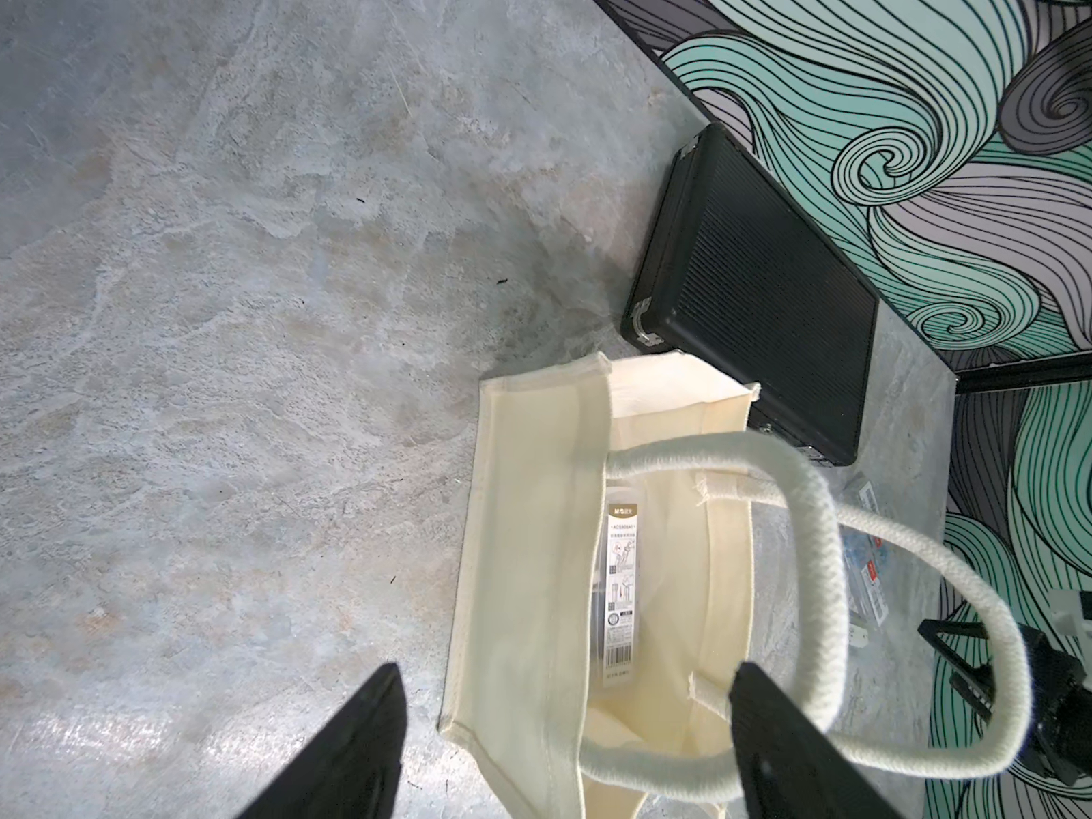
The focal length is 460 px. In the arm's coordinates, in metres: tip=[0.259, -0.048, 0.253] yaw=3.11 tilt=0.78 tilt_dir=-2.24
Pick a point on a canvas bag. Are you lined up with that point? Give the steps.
Canvas bag: pixel (587, 422)
Where the gripper would land, going straight down: (378, 541)
Gap right in the image ~ 0.076 m
Gap up in the image ~ 0.065 m
Image right, in the arm's axes = (cos(yaw), sin(yaw)) = (cos(3.11), sin(3.11)) = (-1.000, 0.032)
Image up, in the arm's axes = (-sin(yaw), cos(yaw)) = (-0.032, -1.000)
Move = gap right * image right + gap up * image up = 0.076 * (-1.000, 0.032) + 0.065 * (-0.032, -1.000) = (-0.078, -0.063) m
Goal = tip + move = (0.259, -0.048) + (-0.078, -0.063) = (0.181, -0.111) m
Distance to move = sqrt((-0.078)**2 + (-0.063)**2) = 0.100 m
Lined up (within 0.02 m)? 0.100 >= 0.02, so no
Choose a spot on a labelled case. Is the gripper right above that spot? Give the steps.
Labelled case: pixel (746, 294)
Where the gripper would land, going straight down: (378, 541)
Gap right in the image ~ 0.308 m
Gap up in the image ~ 0.201 m
Image right, in the arm's axes = (cos(yaw), sin(yaw)) = (cos(3.11), sin(3.11)) = (-1.000, 0.032)
Image up, in the arm's axes = (-sin(yaw), cos(yaw)) = (-0.032, -1.000)
Move = gap right * image right + gap up * image up = 0.308 * (-1.000, 0.032) + 0.201 * (-0.032, -1.000) = (-0.314, -0.191) m
Goal = tip + move = (0.259, -0.048) + (-0.314, -0.191) = (-0.055, -0.239) m
Distance to move = sqrt((-0.314)**2 + (-0.191)**2) = 0.368 m
Lined up (within 0.02 m)? 0.368 >= 0.02, so no
